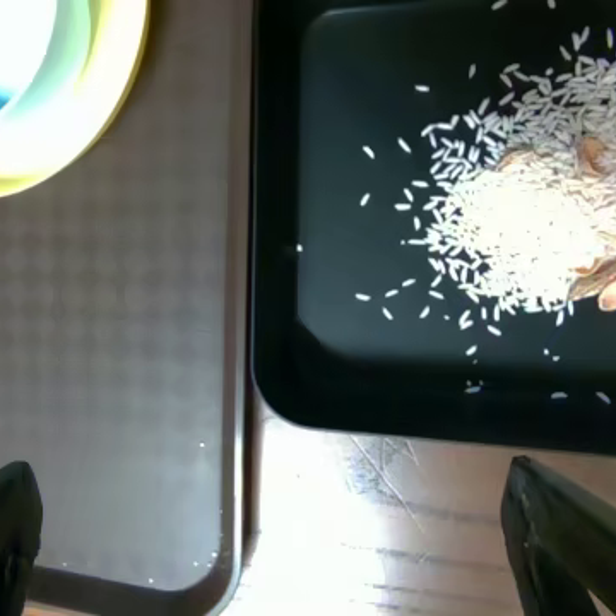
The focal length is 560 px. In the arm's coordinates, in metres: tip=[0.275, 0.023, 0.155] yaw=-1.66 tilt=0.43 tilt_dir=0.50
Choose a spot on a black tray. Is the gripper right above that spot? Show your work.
Black tray: pixel (361, 373)
Spot straight below the gripper: (351, 356)
Error right in the image ≈ 0.005 m
Error up in the image ≈ -0.008 m
Image right, in the arm's axes = (cos(yaw), sin(yaw)) = (cos(-1.66), sin(-1.66)) = (-0.089, -0.996)
Image up, in the arm's axes = (-sin(yaw), cos(yaw)) = (0.996, -0.089)
Move = error right × image right + error up × image up = 0.005 × (-0.089, -0.996) + (-0.008) × (0.996, -0.089) = (-0.008, -0.004) m
Target = tip + move = (0.275, 0.023) + (-0.008, -0.004) = (0.267, 0.019) m
Length of the move = √((-0.008)² + (-0.004)²) = 0.009 m
Lined up (within 0.02 m)? 0.009 < 0.02, so yes
